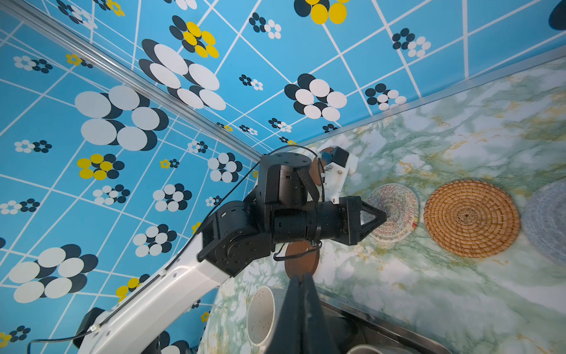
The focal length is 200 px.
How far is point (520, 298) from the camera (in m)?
0.223
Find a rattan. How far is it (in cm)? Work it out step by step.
Pixel: (472, 223)
Endpoints: (471, 180), (471, 257)
Size in pixels = 257 - 180 = 77 px
True size ≈ 10.4 cm
Distance = focal length · true size / size in pixels = 200 · 10.4 / 77 = 27.0 cm
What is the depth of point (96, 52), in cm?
59.9
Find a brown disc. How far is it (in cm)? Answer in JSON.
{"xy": [301, 266], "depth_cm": 46.1}
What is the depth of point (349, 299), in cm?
36.1
